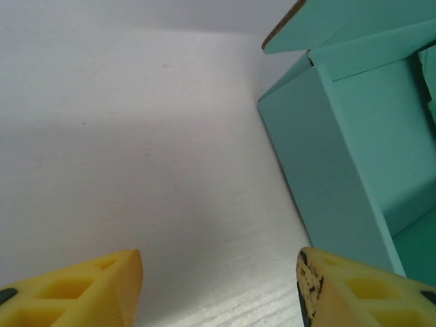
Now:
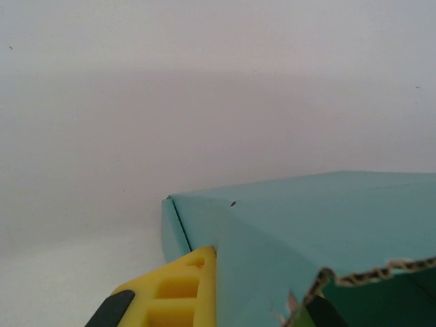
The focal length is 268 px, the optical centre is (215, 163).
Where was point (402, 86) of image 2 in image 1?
out of view
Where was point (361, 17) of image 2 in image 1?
out of view
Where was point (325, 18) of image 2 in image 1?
out of view
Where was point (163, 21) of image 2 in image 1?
out of view
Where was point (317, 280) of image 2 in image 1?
on the gripper
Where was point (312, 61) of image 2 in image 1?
out of view
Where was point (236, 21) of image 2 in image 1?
out of view
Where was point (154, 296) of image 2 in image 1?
on the gripper
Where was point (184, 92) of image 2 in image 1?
out of view
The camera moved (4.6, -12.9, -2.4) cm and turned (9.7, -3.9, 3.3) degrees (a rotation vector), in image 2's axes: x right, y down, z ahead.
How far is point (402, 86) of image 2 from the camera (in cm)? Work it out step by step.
Same point in image 1: out of view, so can't triangulate
Depth ~ 30.0 cm
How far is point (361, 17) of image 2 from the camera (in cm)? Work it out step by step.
Same point in image 1: out of view, so can't triangulate
Depth ~ 31.5 cm
